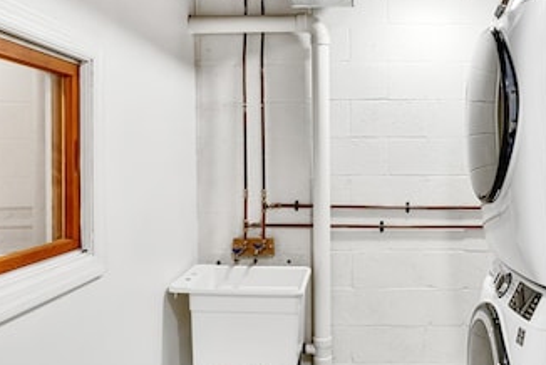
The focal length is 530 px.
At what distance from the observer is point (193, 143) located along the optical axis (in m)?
3.04

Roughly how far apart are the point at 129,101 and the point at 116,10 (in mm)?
343

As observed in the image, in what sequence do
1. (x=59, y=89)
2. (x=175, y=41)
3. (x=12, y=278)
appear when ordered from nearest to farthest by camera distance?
(x=12, y=278) < (x=59, y=89) < (x=175, y=41)

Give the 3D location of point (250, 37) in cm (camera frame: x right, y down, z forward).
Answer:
(-12, -83, 305)

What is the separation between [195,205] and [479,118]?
5.85 feet

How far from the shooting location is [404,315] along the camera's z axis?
9.74 ft

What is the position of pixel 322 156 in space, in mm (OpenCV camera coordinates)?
(273, -142, 2838)

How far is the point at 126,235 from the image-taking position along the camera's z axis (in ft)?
7.00

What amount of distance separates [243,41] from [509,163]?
1.93 meters

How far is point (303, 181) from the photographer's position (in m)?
3.03

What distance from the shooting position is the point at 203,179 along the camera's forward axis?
312 centimetres

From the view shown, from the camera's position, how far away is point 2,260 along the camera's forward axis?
59.3 inches

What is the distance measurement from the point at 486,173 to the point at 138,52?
1449mm

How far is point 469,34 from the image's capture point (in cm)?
283

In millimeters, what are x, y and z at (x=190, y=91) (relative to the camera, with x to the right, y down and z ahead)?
(-442, -505, 2977)

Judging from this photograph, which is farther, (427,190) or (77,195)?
(427,190)

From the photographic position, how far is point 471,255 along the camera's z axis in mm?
2891

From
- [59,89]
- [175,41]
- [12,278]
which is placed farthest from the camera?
[175,41]

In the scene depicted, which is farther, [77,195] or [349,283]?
[349,283]

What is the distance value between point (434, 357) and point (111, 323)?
71.7 inches

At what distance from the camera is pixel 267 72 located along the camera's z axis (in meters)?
3.05

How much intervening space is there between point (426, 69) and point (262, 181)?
1126 mm

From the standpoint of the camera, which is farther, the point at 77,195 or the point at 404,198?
the point at 404,198
